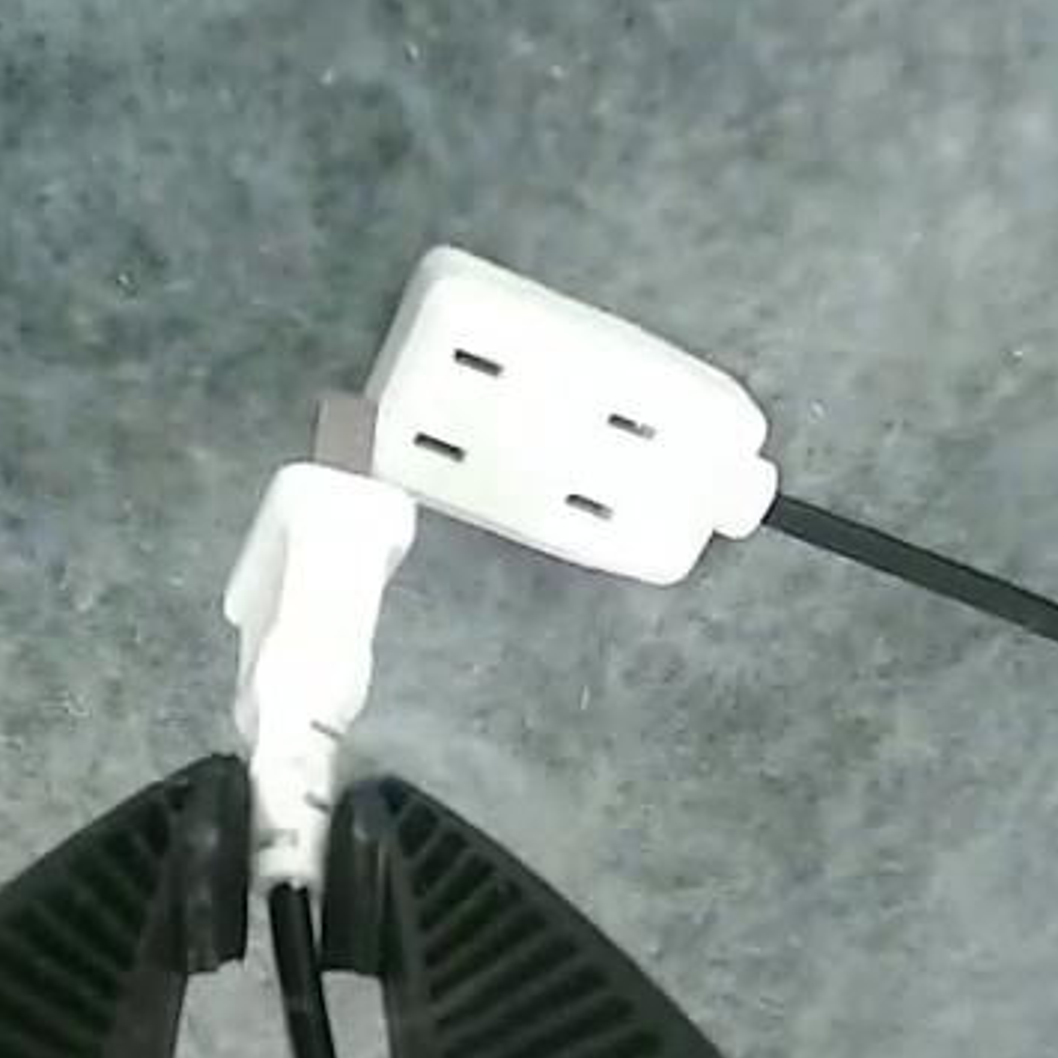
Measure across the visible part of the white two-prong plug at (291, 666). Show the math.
Real span ≈ 3.9 cm
Edge pixels: (250, 818), (343, 475)
Apparent span = √((343 − 250)² + (818 − 475)²) = 355 px
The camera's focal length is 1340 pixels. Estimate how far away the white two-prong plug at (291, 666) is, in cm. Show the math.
Distance = focal length × real span ÷ apparent span = 1340 × 3.9 ÷ 355 = 14.7 cm
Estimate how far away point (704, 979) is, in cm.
23.9
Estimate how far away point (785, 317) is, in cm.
18.6
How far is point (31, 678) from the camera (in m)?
0.21
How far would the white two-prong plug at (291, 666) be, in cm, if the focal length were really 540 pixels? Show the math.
Distance = focal length × real span ÷ apparent span = 540 × 3.9 ÷ 355 = 5.9 cm
